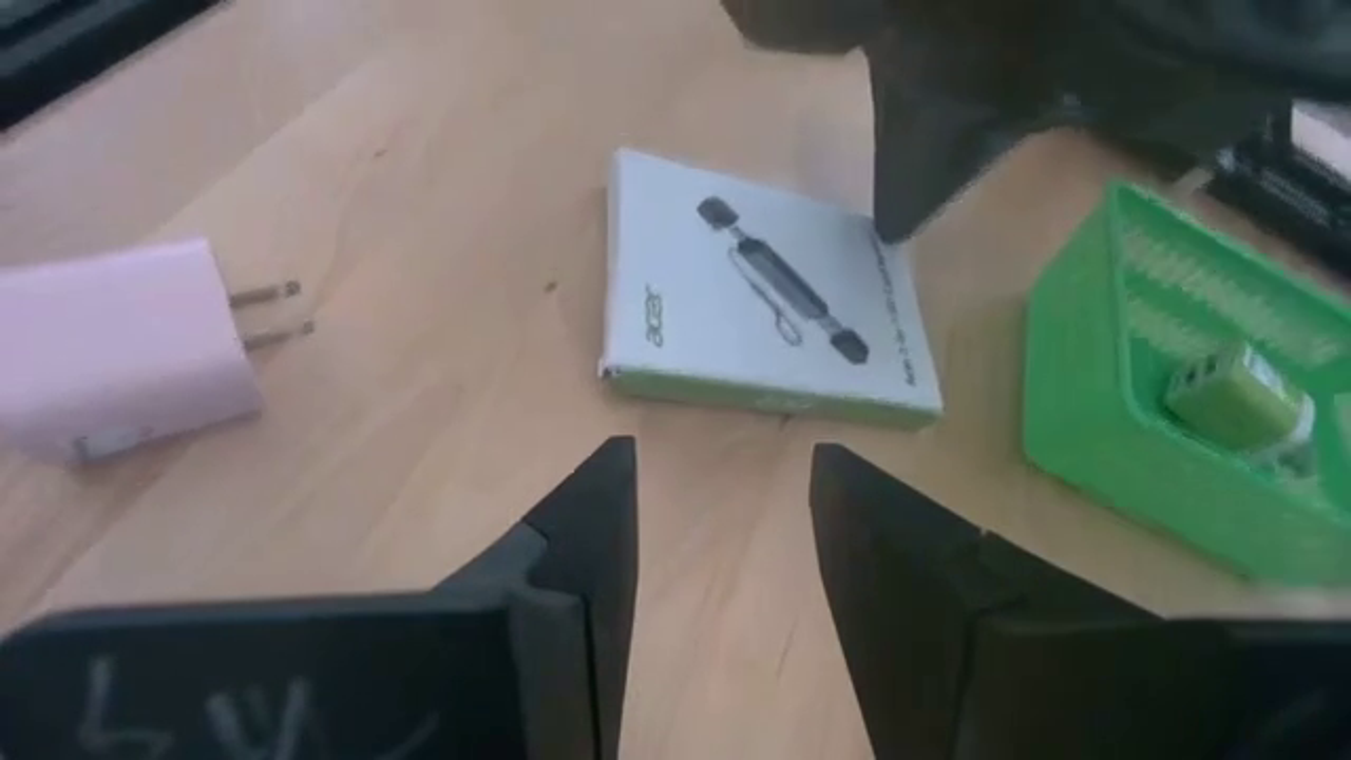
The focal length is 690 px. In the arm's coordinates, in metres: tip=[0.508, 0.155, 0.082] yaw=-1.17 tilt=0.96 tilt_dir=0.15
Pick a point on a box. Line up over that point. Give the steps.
Box: pixel (771, 317)
Spot straight below the gripper: (602, 610)
Offset right in the picture: about 0.045 m
Offset up in the picture: about 0.092 m
Picture right, in the arm's axes = (cos(yaw), sin(yaw)) = (cos(-1.17), sin(-1.17)) = (0.390, -0.921)
Picture up, in the arm's axes = (-sin(yaw), cos(yaw)) = (0.921, 0.390)
Move = offset right * picture right + offset up * picture up = 0.045 * (0.390, -0.921) + 0.092 * (0.921, 0.390) = (0.102, -0.006) m
New position = tip + move = (0.508, 0.155) + (0.102, -0.006) = (0.610, 0.149) m
Distance to move = sqrt(0.102^2 + (-0.006)^2) = 0.102 m
Lined up before the move (within 0.02 m)? 0.102 >= 0.02, so no
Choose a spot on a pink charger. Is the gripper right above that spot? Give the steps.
Pink charger: pixel (117, 362)
Spot straight below the gripper: (602, 610)
Offset right in the picture: about -0.114 m
Offset up in the picture: about 0.034 m
Picture right, in the arm's axes = (cos(yaw), sin(yaw)) = (cos(-1.17), sin(-1.17)) = (0.390, -0.921)
Picture up, in the arm's axes = (-sin(yaw), cos(yaw)) = (0.921, 0.390)
Move = offset right * picture right + offset up * picture up = -0.114 * (0.390, -0.921) + 0.034 * (0.921, 0.390) = (-0.013, 0.118) m
New position = tip + move = (0.508, 0.155) + (-0.013, 0.118) = (0.495, 0.273) m
Distance to move = sqrt((-0.013)^2 + 0.118^2) = 0.119 m
Lined up (within 0.02 m)? 0.119 >= 0.02, so no
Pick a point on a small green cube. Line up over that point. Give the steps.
Small green cube: pixel (1223, 391)
Spot straight below the gripper: (602, 610)
Offset right in the picture: about 0.240 m
Offset up in the picture: about 0.096 m
Picture right, in the arm's axes = (cos(yaw), sin(yaw)) = (cos(-1.17), sin(-1.17)) = (0.390, -0.921)
Picture up, in the arm's axes = (-sin(yaw), cos(yaw)) = (0.921, 0.390)
Move = offset right * picture right + offset up * picture up = 0.240 * (0.390, -0.921) + 0.096 * (0.921, 0.390) = (0.182, -0.184) m
New position = tip + move = (0.508, 0.155) + (0.182, -0.184) = (0.690, -0.029) m
Distance to move = sqrt(0.182^2 + (-0.184)^2) = 0.259 m
Lined up before the move (within 0.02 m)? 0.259 >= 0.02, so no
